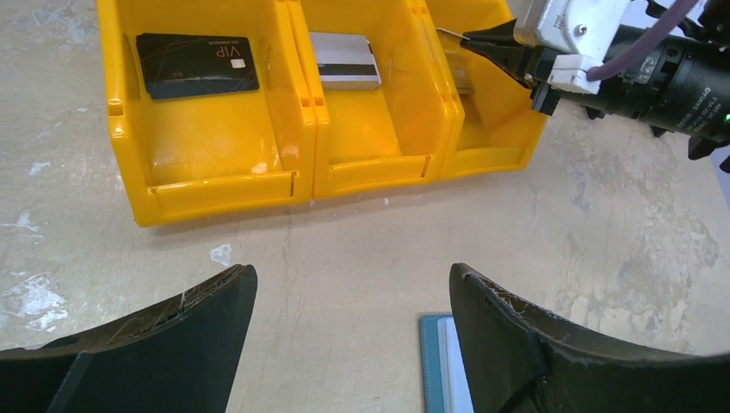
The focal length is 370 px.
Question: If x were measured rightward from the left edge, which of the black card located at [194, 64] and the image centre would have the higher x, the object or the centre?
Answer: the centre

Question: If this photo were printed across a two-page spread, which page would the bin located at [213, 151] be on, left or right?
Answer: left

